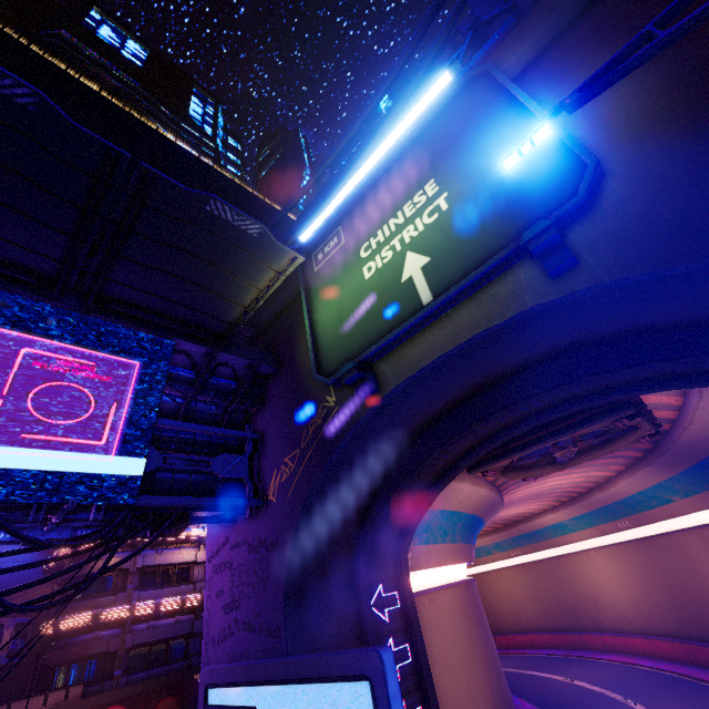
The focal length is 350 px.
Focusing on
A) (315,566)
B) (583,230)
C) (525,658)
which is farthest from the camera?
(525,658)

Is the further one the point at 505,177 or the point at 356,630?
the point at 356,630

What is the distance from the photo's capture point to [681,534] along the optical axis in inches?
927

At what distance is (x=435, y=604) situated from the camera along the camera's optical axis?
14172 millimetres

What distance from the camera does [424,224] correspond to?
8727mm

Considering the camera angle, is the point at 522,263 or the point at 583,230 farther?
the point at 522,263

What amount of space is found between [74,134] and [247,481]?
30.9 feet

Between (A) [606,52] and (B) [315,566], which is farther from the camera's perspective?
(B) [315,566]

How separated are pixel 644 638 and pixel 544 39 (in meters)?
40.1

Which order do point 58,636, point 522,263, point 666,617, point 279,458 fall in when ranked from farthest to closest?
point 666,617 → point 58,636 → point 279,458 → point 522,263

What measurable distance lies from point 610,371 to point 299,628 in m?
9.92

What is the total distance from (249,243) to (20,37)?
9408 centimetres

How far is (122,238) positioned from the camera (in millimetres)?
7992

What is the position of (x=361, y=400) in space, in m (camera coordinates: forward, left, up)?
(9.44, -0.19, -1.22)

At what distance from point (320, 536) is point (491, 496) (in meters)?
10.8

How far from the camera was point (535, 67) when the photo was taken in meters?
8.49

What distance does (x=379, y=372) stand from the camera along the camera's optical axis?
9.27 meters

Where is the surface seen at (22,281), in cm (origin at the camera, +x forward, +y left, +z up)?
(833, 779, 170)

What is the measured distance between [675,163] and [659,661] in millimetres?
37188

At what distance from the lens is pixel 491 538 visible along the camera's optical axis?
1654 inches

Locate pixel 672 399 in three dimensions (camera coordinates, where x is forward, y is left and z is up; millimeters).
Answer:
(12320, -11069, -1559)

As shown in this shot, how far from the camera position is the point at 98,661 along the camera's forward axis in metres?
23.1

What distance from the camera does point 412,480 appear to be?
11.0 metres
